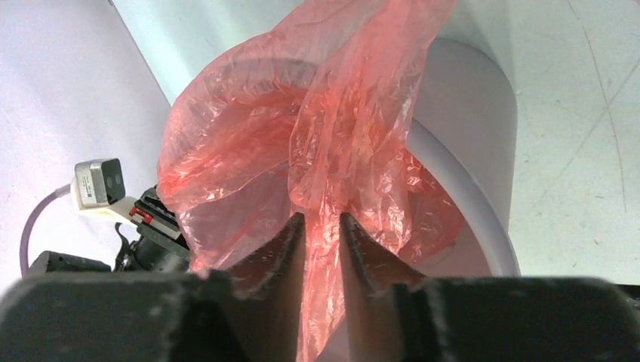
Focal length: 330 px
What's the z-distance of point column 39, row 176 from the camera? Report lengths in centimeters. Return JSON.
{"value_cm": 59.0}
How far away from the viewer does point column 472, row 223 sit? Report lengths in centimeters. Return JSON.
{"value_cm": 12.9}
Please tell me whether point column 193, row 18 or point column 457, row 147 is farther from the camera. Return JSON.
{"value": "point column 193, row 18"}
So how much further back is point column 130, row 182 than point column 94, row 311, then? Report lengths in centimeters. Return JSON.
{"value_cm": 65.5}
